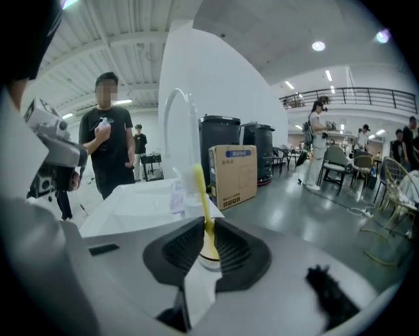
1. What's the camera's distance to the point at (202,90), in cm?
about 114.3 centimeters
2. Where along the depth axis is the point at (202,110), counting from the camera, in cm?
about 119.5 centimeters
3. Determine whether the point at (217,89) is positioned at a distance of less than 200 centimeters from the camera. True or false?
true
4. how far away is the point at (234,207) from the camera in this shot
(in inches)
about 42.9 inches
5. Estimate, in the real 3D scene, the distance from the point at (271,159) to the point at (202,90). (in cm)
about 162.0 centimeters
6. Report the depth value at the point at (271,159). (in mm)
about 1678 millimeters
